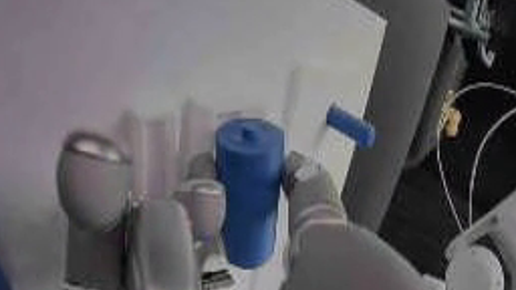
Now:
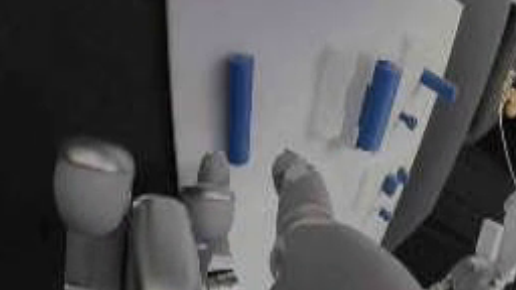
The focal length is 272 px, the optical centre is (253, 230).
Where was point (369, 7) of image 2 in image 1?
[210, 39]
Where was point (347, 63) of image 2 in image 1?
[177, 132]
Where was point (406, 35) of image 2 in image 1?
[291, 71]
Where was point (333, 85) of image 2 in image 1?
[156, 169]
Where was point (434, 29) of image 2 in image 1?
[342, 58]
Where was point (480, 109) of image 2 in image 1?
[417, 138]
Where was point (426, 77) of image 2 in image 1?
[336, 119]
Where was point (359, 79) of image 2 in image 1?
[207, 149]
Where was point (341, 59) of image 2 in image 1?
[163, 128]
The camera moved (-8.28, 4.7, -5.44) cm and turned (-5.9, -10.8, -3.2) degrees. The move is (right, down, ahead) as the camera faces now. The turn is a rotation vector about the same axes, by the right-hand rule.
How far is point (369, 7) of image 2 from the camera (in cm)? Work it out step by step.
In image 1: (210, 39)
Lens distortion: too large to triangulate
Estimated depth ≈ 16.9 cm
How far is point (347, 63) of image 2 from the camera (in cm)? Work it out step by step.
In image 1: (177, 132)
Lens distortion: too large to triangulate
Estimated depth ≈ 18.5 cm
